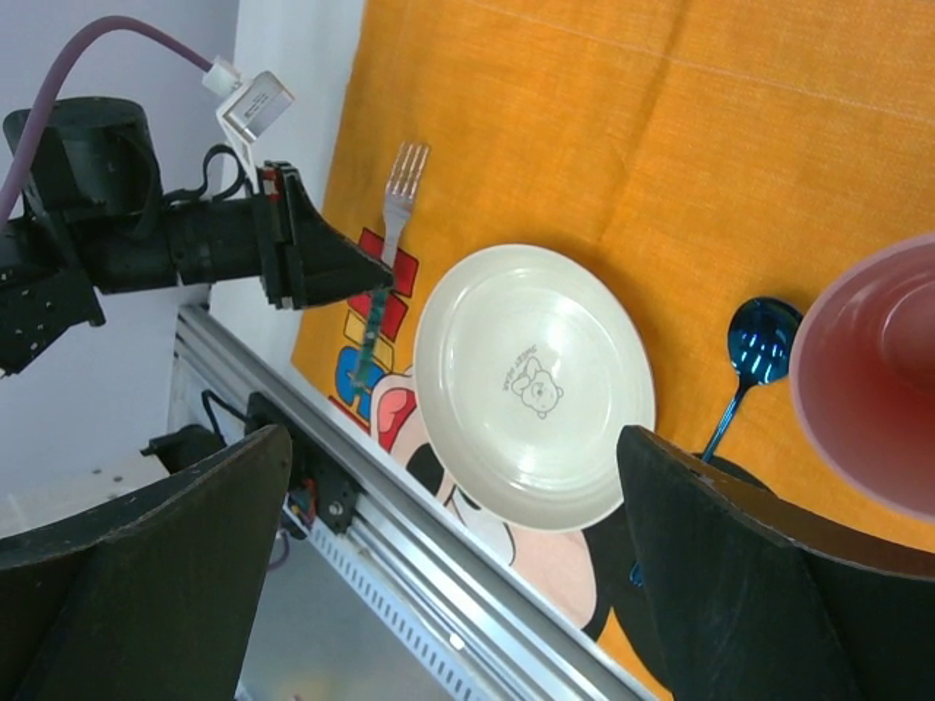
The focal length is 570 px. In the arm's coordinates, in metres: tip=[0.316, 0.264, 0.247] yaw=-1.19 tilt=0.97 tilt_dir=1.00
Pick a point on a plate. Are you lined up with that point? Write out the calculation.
Plate: at (533, 376)
Going straight down, the gripper lands at: (717, 350)
Offset right in the picture ≈ -0.124 m
Offset up in the picture ≈ -0.030 m
Picture right, in the arm's axes = (cos(yaw), sin(yaw)) = (cos(-1.19), sin(-1.19)) = (0.372, -0.928)
Picture up, in the arm's axes = (-sin(yaw), cos(yaw)) = (0.928, 0.372)
Move = offset right · picture right + offset up · picture up = -0.124 · (0.372, -0.928) + (-0.030) · (0.928, 0.372) = (-0.074, 0.104) m
Target = tip + move = (0.316, 0.264) + (-0.074, 0.104) = (0.242, 0.368) m
Length of the move = √((-0.074)² + 0.104²) = 0.128 m
Lined up (within 0.02 m)? 0.128 ≥ 0.02, so no
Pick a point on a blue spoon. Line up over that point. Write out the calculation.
Blue spoon: at (764, 324)
Going straight down, the gripper lands at: (717, 350)
Offset right in the picture ≈ 0.027 m
Offset up in the picture ≈ 0.017 m
Picture right, in the arm's axes = (cos(yaw), sin(yaw)) = (cos(-1.19), sin(-1.19)) = (0.372, -0.928)
Picture up, in the arm's axes = (-sin(yaw), cos(yaw)) = (0.928, 0.372)
Move = offset right · picture right + offset up · picture up = 0.027 · (0.372, -0.928) + 0.017 · (0.928, 0.372) = (0.026, -0.019) m
Target = tip + move = (0.316, 0.264) + (0.026, -0.019) = (0.342, 0.245) m
Length of the move = √(0.026² + (-0.019)²) = 0.032 m
Lined up before moving (within 0.02 m)? 0.032 ≥ 0.02, so no
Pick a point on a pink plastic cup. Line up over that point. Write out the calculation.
Pink plastic cup: at (862, 376)
Going straight down, the gripper lands at: (717, 350)
Offset right in the picture ≈ 0.074 m
Offset up in the picture ≈ 0.002 m
Picture right, in the arm's axes = (cos(yaw), sin(yaw)) = (cos(-1.19), sin(-1.19)) = (0.372, -0.928)
Picture up, in the arm's axes = (-sin(yaw), cos(yaw)) = (0.928, 0.372)
Move = offset right · picture right + offset up · picture up = 0.074 · (0.372, -0.928) + 0.002 · (0.928, 0.372) = (0.029, -0.068) m
Target = tip + move = (0.316, 0.264) + (0.029, -0.068) = (0.345, 0.196) m
Length of the move = √(0.029² + (-0.068)²) = 0.074 m
Lined up before moving (within 0.02 m)? 0.074 ≥ 0.02, so no
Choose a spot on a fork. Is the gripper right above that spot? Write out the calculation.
Fork: at (411, 159)
Going straight down, the gripper lands at: (717, 350)
Offset right in the picture ≈ -0.241 m
Offset up in the picture ≈ 0.131 m
Picture right, in the arm's axes = (cos(yaw), sin(yaw)) = (cos(-1.19), sin(-1.19)) = (0.372, -0.928)
Picture up, in the arm's axes = (-sin(yaw), cos(yaw)) = (0.928, 0.372)
Move = offset right · picture right + offset up · picture up = -0.241 · (0.372, -0.928) + 0.131 · (0.928, 0.372) = (0.032, 0.272) m
Target = tip + move = (0.316, 0.264) + (0.032, 0.272) = (0.348, 0.536) m
Length of the move = √(0.032² + 0.272²) = 0.274 m
Lined up (within 0.02 m)? 0.274 ≥ 0.02, so no
